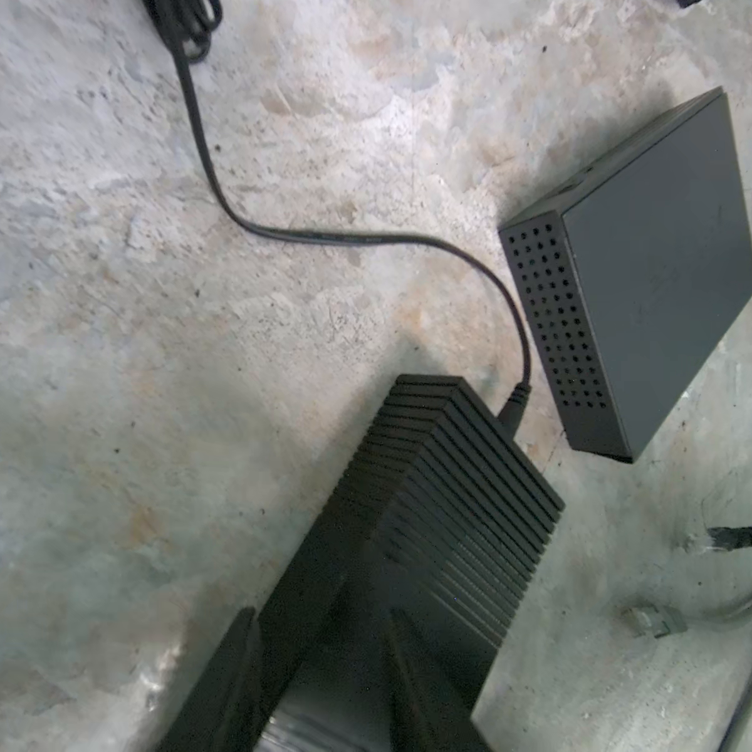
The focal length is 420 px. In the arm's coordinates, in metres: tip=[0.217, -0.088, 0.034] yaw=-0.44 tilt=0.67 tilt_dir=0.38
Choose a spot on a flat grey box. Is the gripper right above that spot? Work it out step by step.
Flat grey box: at (652, 261)
Where the gripper would land: (300, 614)
Offset right in the picture ≈ 0.162 m
Offset up in the picture ≈ 0.100 m
Picture right, in the arm's axes = (cos(yaw), sin(yaw)) = (cos(-0.44), sin(-0.44)) = (0.905, -0.426)
Picture up, in the arm's axes = (-sin(yaw), cos(yaw)) = (0.426, 0.905)
Move = offset right × picture right + offset up × picture up = 0.162 × (0.905, -0.426) + 0.100 × (0.426, 0.905) = (0.189, 0.021) m
Goal = tip + move = (0.217, -0.088) + (0.189, 0.021) = (0.406, -0.067) m
Distance to move = √(0.189² + 0.021²) = 0.190 m
Lined up (within 0.02 m)? 0.190 ≥ 0.02, so no
